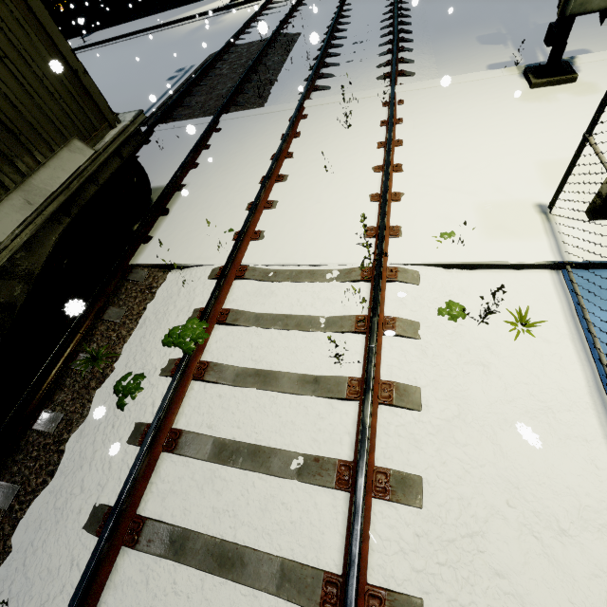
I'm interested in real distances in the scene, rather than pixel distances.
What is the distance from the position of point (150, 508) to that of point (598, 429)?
4.03 m

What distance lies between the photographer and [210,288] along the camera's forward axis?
4.38 metres

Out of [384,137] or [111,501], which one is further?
[384,137]

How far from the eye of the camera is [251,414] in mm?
3188

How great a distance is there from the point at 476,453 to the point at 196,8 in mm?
28323

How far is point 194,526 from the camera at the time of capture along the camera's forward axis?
2.70m

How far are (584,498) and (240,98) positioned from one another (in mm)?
10548

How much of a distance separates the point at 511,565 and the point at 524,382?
1460 mm

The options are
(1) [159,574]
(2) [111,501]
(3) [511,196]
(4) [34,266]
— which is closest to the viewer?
(1) [159,574]

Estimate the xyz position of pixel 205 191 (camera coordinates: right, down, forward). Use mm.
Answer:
(-1927, -2206, 5957)

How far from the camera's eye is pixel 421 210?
433 centimetres

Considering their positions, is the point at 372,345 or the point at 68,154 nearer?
the point at 372,345

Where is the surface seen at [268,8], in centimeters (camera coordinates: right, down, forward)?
(-173, -1479, 1520)

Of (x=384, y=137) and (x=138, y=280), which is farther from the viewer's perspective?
(x=384, y=137)

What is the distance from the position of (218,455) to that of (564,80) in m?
8.09

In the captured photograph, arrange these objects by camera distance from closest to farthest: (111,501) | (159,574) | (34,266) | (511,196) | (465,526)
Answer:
(465,526), (159,574), (111,501), (34,266), (511,196)

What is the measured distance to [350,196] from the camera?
4.86 meters

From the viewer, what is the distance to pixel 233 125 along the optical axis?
7.54 metres

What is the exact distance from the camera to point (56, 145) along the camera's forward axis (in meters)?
4.07

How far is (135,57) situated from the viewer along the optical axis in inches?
643

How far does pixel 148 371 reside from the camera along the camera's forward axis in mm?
3832

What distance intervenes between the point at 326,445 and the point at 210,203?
470 cm

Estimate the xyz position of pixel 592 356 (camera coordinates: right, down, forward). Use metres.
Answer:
(2.75, 0.50, 2.89)
